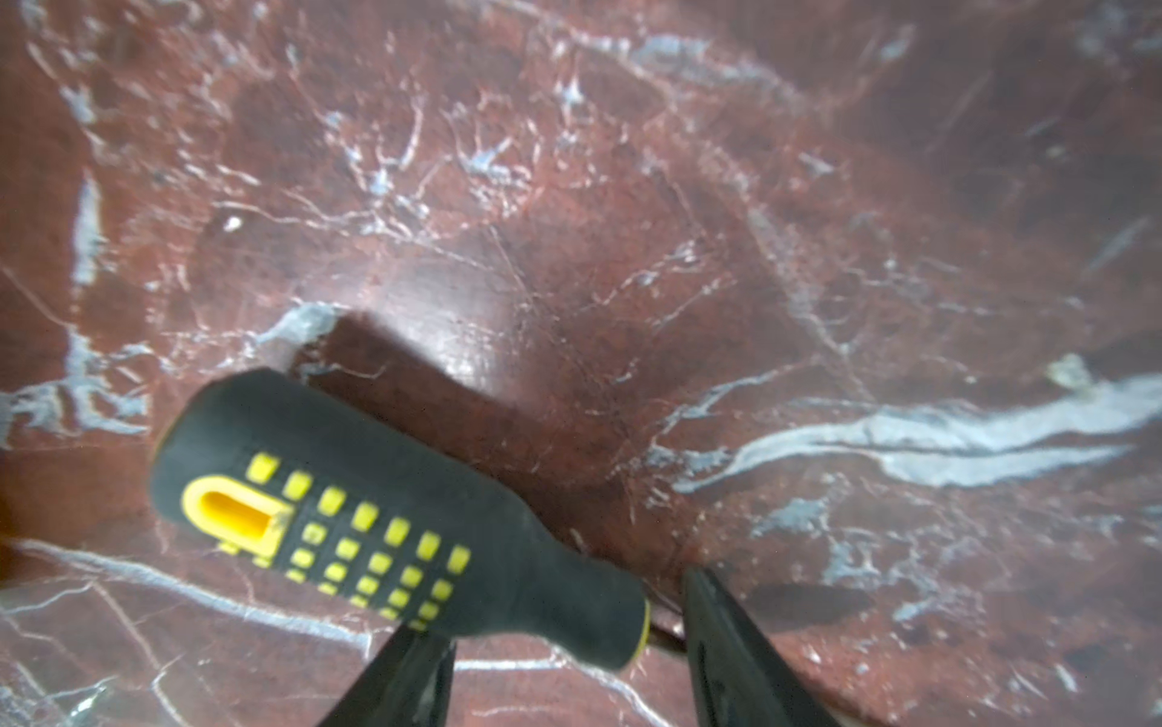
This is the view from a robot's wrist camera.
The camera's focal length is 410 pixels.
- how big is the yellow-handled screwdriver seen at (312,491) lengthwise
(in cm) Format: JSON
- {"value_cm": 9.3}
